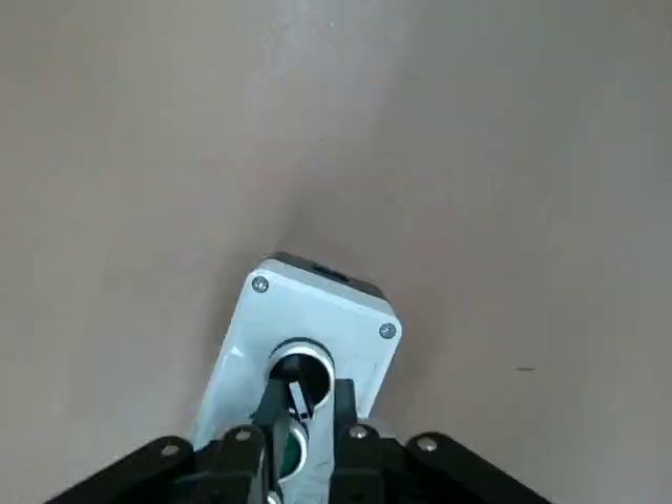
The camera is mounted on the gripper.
viewer distance to the dark button at <300, 356>: 16 centimetres
